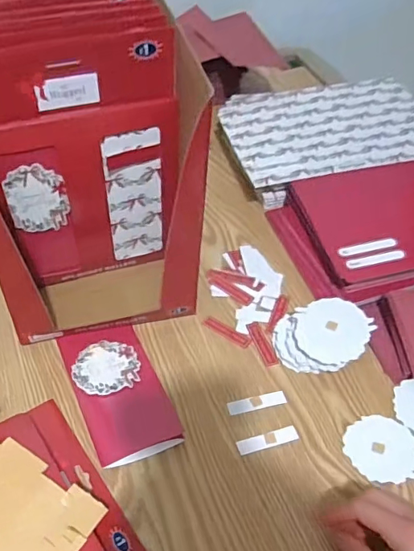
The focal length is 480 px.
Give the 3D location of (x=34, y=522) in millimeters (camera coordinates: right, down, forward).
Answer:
(-143, 203, 349)

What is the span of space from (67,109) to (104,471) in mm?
322

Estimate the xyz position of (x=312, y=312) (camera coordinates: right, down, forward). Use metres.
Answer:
(0.107, 0.045, 0.517)

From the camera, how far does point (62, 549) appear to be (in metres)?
0.33

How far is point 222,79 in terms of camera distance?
2.728 feet

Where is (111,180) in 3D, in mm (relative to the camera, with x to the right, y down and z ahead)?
(-97, -85, 503)

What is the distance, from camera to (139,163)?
504 mm

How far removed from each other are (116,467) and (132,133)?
1.005 feet

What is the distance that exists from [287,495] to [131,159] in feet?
1.14

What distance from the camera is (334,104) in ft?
2.46

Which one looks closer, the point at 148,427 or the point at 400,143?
the point at 148,427

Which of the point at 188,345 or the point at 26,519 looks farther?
the point at 188,345

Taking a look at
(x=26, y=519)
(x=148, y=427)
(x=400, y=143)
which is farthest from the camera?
(x=400, y=143)

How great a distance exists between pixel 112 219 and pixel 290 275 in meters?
0.22

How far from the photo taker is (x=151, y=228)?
22.14 inches

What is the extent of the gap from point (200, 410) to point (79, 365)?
5.24 inches

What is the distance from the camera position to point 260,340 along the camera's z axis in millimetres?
524

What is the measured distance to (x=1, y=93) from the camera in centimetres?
43.6

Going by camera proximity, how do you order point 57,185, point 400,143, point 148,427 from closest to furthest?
point 148,427, point 57,185, point 400,143

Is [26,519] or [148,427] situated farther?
[148,427]

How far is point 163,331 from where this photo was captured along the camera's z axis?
530 mm

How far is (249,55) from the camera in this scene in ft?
2.78

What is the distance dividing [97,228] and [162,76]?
0.15 m
